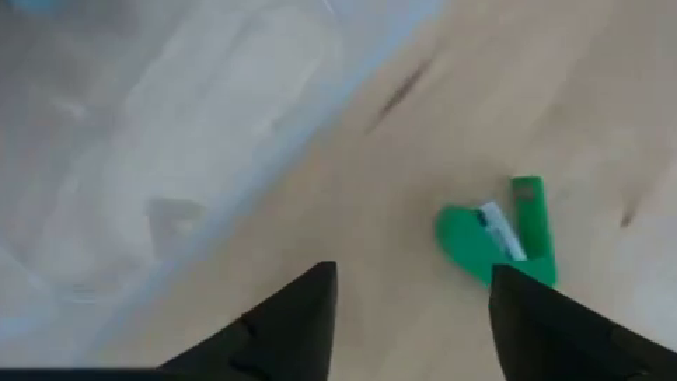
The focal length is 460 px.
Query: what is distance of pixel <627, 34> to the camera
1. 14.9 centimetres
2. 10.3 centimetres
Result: 1
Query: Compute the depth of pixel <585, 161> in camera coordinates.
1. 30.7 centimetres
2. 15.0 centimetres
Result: 2
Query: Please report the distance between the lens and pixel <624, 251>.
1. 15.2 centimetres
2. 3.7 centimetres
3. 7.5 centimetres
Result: 1
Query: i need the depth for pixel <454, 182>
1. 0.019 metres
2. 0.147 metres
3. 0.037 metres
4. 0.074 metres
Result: 2
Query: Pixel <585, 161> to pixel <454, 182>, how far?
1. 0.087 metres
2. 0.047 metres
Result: 2
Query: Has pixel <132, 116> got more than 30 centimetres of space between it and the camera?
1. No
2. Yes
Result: 1
